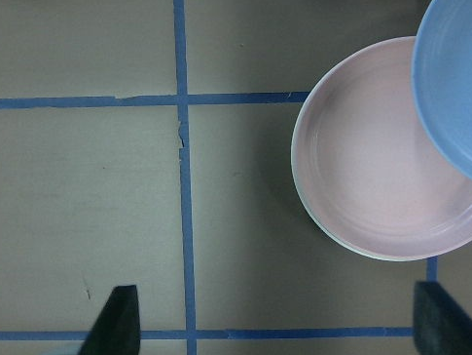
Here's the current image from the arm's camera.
Should the hand be moved left or right to match up with the pink plate located at (x=375, y=183)?
Right
camera to the pink plate located at (x=375, y=183) distance pls
I need it in inches. A rough figure will do.
17 in
